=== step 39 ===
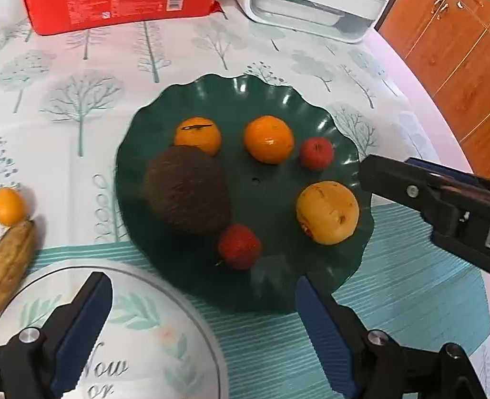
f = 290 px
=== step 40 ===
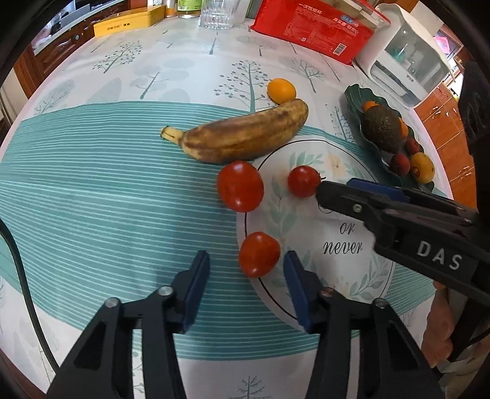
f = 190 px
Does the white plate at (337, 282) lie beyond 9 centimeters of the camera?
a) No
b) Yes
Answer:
b
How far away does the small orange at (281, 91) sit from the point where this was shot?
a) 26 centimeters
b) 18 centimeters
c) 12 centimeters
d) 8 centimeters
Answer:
b
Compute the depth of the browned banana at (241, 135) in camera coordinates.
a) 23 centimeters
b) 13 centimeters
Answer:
b
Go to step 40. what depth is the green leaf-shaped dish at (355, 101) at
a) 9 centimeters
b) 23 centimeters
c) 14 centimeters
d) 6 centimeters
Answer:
b
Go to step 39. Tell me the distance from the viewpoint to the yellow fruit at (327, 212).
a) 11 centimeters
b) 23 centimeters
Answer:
b
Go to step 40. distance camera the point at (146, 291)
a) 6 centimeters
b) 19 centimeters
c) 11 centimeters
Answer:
c
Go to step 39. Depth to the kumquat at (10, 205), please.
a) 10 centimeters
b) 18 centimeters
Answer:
b
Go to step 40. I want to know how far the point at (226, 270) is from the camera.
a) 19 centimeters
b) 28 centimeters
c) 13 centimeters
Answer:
c
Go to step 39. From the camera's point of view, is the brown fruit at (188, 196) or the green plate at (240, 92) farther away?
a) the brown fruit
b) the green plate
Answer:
b
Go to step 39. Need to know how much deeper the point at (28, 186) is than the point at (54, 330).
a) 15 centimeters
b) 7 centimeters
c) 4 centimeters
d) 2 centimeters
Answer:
a
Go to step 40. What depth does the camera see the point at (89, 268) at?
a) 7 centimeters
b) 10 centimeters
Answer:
b
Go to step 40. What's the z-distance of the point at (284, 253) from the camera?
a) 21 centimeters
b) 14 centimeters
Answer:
b
